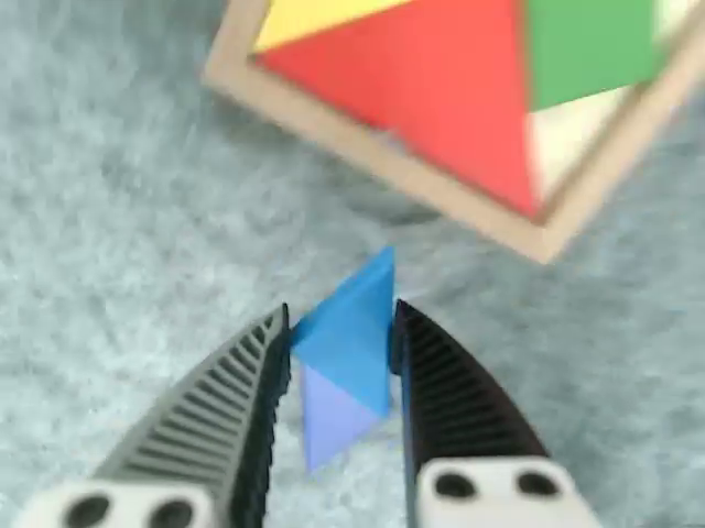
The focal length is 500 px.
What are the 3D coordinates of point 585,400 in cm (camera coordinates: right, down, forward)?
(9.2, 5.2, 19.5)

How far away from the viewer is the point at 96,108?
5.91 inches

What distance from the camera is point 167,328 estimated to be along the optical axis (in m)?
0.186

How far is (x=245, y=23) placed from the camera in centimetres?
12.6

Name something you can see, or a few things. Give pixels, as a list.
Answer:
- blue triangle (350, 330)

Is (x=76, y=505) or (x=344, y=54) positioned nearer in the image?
(x=76, y=505)

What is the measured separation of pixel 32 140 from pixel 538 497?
0.549 ft

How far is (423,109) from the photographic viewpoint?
136mm

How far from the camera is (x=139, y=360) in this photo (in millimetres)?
193

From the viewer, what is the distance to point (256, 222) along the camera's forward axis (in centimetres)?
16.6

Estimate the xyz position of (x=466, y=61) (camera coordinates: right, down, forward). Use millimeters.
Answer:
(30, -54, 130)

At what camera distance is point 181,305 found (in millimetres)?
181

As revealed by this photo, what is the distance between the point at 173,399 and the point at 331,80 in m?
0.089

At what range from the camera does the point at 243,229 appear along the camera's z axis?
0.549 ft

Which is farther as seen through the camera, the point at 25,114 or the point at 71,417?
the point at 71,417

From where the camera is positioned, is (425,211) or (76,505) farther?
(425,211)

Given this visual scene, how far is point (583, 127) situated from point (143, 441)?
0.137 metres
